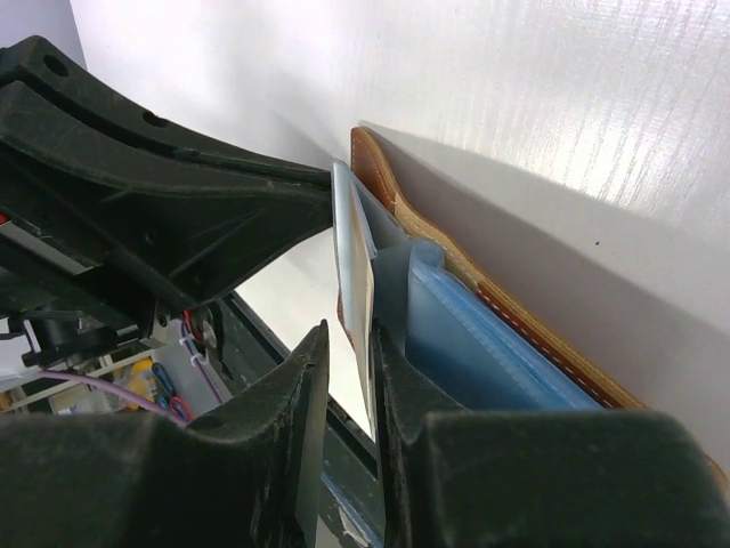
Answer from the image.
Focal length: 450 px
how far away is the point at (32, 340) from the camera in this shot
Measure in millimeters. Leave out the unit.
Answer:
382
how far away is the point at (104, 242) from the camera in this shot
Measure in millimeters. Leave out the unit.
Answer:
154
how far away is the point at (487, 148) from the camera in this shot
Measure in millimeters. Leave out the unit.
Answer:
136
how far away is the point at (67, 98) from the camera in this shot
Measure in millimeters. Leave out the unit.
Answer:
139
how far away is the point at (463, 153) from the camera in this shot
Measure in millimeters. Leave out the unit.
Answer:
143
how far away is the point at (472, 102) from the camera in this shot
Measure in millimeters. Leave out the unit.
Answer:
134
